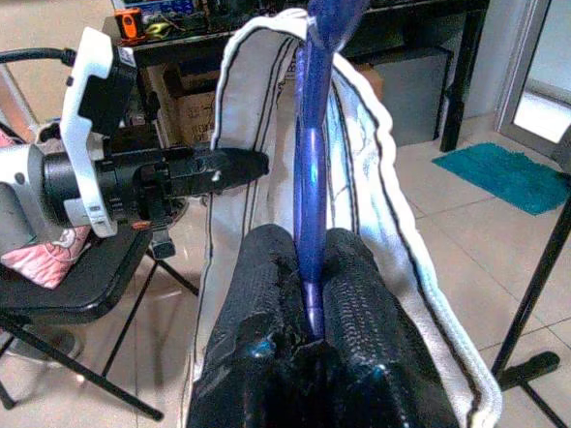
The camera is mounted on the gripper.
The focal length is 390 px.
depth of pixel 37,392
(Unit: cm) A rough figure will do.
102 centimeters.

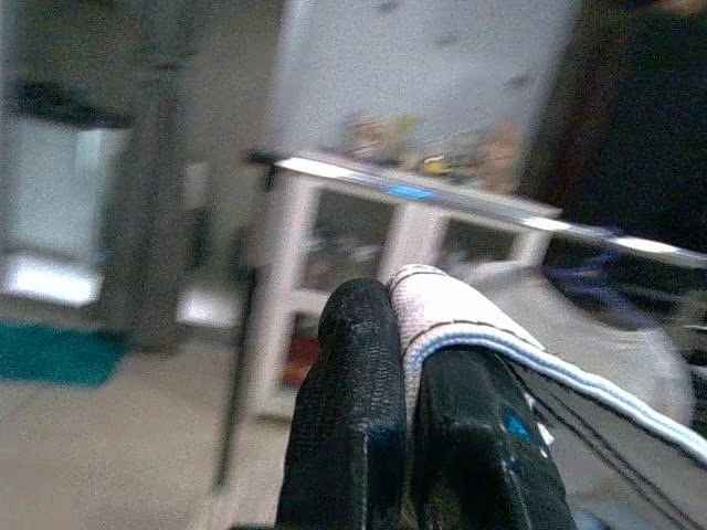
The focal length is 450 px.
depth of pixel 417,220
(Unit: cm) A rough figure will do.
113 centimeters.

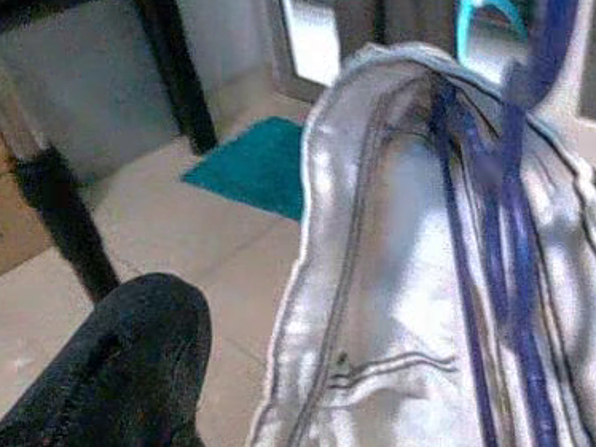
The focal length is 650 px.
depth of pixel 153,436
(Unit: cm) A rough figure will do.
8 centimeters.

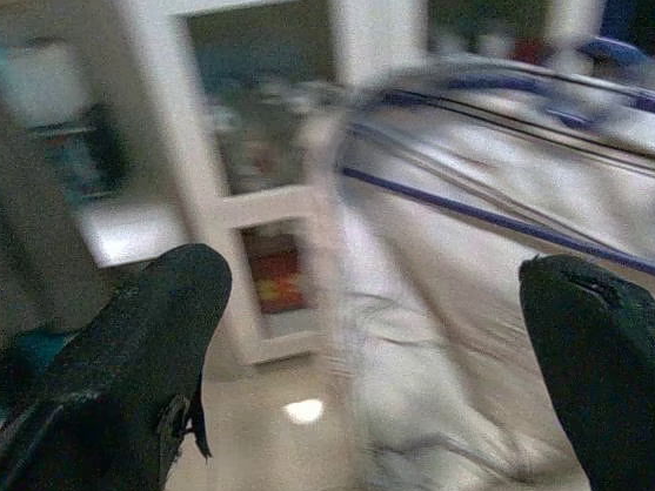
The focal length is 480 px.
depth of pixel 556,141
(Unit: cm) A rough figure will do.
25 centimeters.

